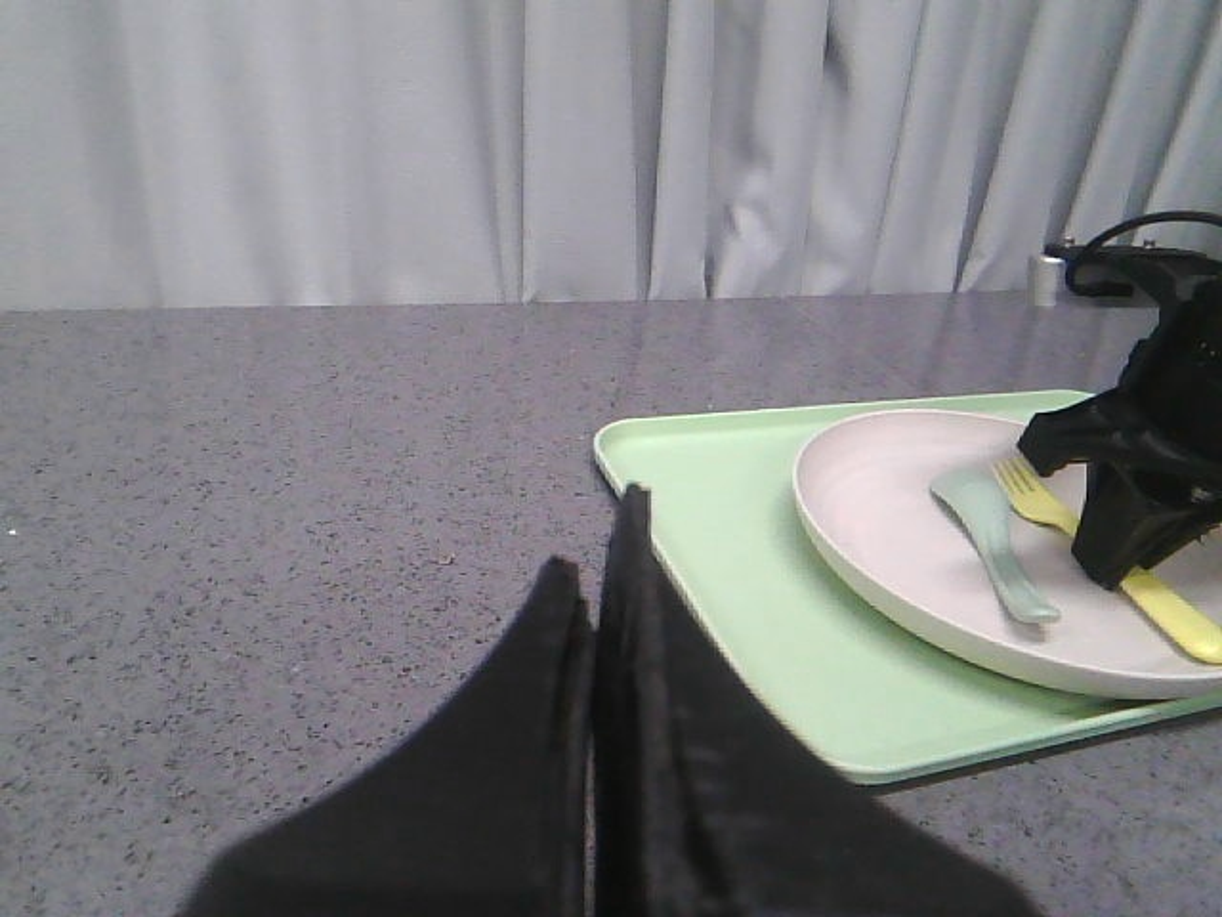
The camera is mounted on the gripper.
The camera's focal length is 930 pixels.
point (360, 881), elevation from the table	206 millimeters.
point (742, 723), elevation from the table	198 millimeters.
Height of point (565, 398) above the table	0 millimeters.
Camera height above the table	251 millimeters.
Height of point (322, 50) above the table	178 millimeters.
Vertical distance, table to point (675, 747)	199 millimeters.
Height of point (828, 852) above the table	204 millimeters.
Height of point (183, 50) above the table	173 millimeters.
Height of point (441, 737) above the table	197 millimeters.
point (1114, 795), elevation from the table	0 millimeters.
